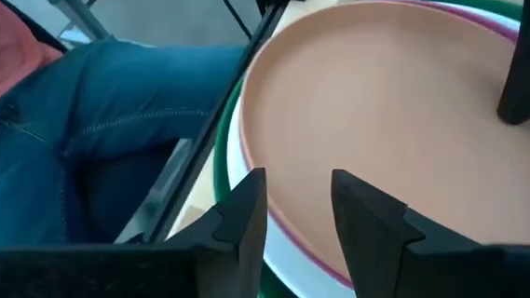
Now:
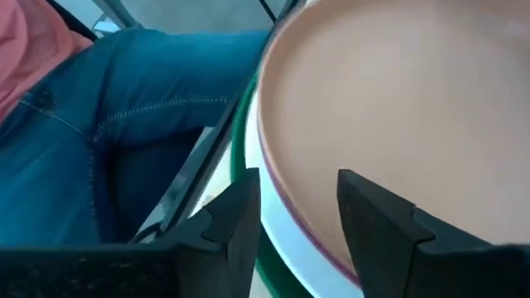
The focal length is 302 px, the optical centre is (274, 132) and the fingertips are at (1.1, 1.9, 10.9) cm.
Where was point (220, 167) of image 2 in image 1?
[201, 176]
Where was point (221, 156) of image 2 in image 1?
[203, 165]
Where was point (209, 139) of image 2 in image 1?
[183, 151]
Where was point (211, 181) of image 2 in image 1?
[194, 190]
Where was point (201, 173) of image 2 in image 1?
[184, 182]
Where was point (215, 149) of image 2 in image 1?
[197, 158]
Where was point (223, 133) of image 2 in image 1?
[205, 141]
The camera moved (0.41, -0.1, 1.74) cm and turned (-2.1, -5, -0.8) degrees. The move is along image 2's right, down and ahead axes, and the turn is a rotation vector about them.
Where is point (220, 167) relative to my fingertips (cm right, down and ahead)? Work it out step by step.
In image 1: (201, 176)
Lens distortion: small
With the camera's turn undone = (201, 176) rotated by (2.1, 5, 0.8) degrees = (228, 163)
Parallax in x = 228 - 220 = 8 px, too small to triangulate
Estimated depth: about 24.5 cm
Right of the camera = (x - centre x) * depth / focal length = (220 - 274) * 24.5 / 302 = -4.4 cm
Down from the camera = (y - centre y) * depth / focal length = (167 - 132) * 24.5 / 302 = 2.8 cm
Offset = (right, down, depth) - fingertips = (-4.4, 2.8, 24.5) - (1.1, 1.9, 10.9) = (-5.5, 0.9, 13.6) cm
If I closed now, would that point be between the fingertips? no
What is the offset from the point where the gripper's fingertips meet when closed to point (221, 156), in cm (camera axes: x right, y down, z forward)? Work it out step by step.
In image 1: (203, 165)
Lens distortion: small
With the camera's turn undone = (203, 165) rotated by (2.1, 5, 0.8) degrees = (230, 153)
Parallax in x = 230 - 221 = 9 px, too small to triangulate
Estimated depth: about 25.1 cm
Right of the camera = (x - centre x) * depth / focal length = (221 - 274) * 25.1 / 302 = -4.4 cm
Down from the camera = (y - centre y) * depth / focal length = (156 - 132) * 25.1 / 302 = 2.0 cm
Offset = (right, down, depth) - fingertips = (-4.4, 2.0, 25.1) - (1.1, 1.9, 10.9) = (-5.5, 0.1, 14.2) cm
If I closed now, would that point be between the fingertips? no
